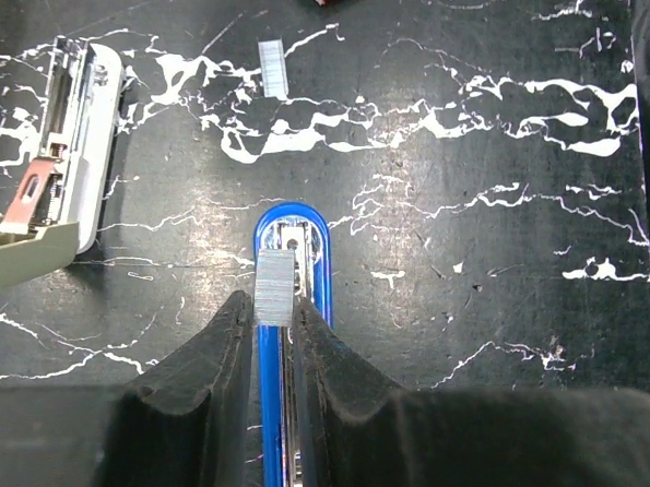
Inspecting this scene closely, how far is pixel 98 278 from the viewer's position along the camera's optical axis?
220mm

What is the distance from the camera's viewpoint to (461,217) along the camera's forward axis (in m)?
0.242

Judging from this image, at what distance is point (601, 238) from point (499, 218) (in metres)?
0.052

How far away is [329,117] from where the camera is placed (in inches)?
9.55

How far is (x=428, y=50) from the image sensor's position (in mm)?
253

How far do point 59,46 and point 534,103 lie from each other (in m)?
0.236

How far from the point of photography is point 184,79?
0.780ft

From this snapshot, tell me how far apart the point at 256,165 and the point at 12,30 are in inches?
5.85

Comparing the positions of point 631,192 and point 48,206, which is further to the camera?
point 631,192

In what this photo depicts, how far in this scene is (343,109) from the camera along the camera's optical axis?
0.244 meters

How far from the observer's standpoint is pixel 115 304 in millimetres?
219

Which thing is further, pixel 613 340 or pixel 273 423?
pixel 613 340

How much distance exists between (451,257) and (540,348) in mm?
61

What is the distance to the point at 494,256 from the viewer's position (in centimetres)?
24.1

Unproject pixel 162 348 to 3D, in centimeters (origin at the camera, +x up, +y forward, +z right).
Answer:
(-5.0, 21.9, -7.8)

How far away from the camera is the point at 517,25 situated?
26.0 cm

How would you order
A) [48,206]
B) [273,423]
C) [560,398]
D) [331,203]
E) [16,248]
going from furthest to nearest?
[331,203], [273,423], [48,206], [16,248], [560,398]

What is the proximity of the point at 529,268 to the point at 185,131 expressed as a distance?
0.184m

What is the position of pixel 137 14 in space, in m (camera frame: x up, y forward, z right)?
(0.121, 0.240, -0.099)

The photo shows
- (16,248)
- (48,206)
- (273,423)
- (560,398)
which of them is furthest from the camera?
(273,423)

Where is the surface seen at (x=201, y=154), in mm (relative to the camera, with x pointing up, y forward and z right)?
(45, 233, -62)

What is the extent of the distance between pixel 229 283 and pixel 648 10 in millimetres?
267

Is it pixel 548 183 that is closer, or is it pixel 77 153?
pixel 77 153
